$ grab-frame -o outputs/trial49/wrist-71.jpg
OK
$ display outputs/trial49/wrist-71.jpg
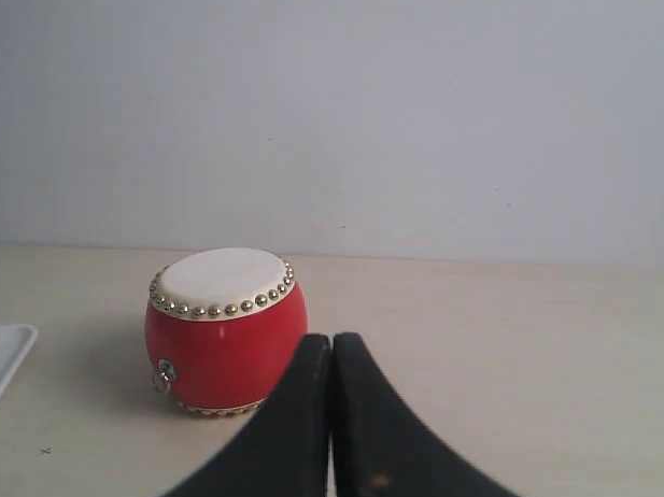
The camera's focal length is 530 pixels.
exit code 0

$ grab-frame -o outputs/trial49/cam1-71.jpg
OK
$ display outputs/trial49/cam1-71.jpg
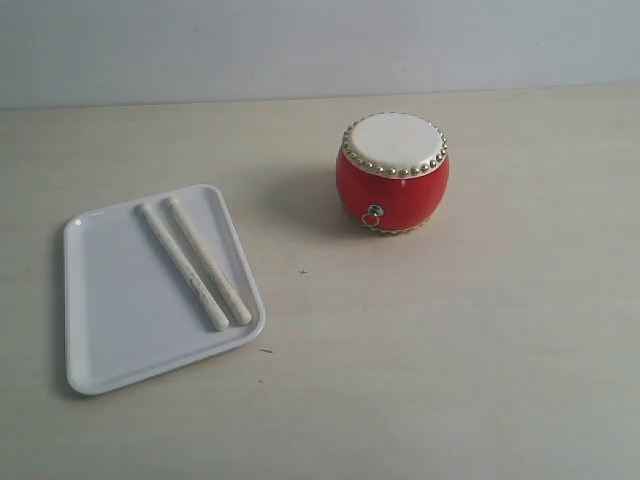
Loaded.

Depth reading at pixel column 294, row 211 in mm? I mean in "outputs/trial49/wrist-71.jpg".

Looks like 683 mm.

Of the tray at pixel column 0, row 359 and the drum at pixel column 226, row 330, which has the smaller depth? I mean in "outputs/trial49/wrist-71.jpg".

It's the drum.

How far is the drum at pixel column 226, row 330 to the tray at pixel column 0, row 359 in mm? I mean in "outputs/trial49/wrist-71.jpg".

They're about 271 mm apart.

